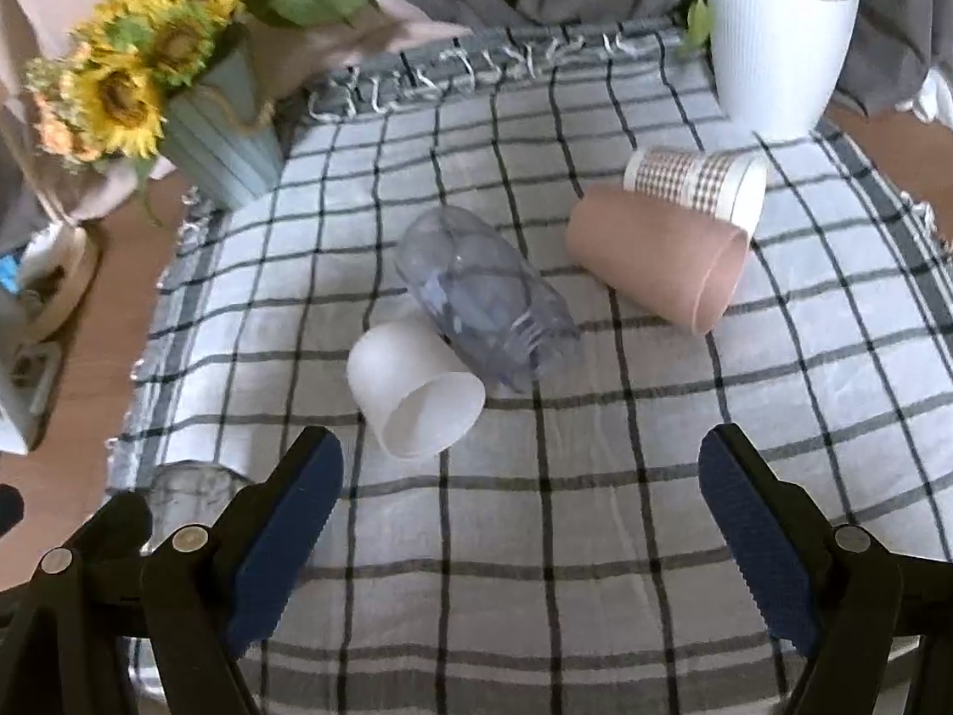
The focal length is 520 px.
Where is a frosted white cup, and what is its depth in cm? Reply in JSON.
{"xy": [415, 394], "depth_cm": 26.6}
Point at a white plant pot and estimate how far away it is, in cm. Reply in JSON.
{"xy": [778, 45], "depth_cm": 35.0}
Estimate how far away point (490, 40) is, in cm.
54.0
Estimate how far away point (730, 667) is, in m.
0.202
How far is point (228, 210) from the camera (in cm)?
50.4
